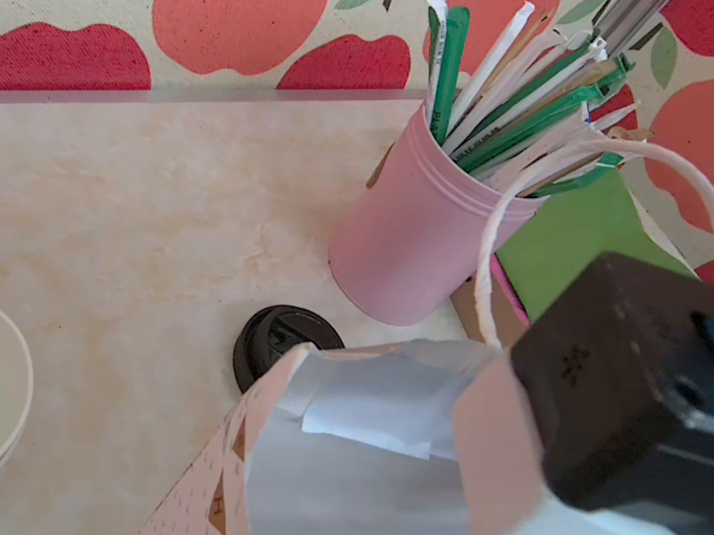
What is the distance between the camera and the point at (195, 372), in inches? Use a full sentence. The point at (195, 372) lies at roughly 17.3 inches from the camera.
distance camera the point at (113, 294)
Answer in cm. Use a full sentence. Relative to the camera, the point at (113, 294) sits at a depth of 44.0 centimetres.
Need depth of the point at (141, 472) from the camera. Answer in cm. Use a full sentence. From the viewpoint of this photo, the point at (141, 472) is 38.1 centimetres away.
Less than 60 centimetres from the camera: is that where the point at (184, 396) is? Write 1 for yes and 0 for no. 1
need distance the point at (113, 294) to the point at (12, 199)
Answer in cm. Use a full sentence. The distance of the point at (113, 294) from the point at (12, 199) is about 11.0 centimetres.
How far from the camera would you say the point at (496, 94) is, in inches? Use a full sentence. The distance between the lens and the point at (496, 94) is 18.0 inches.
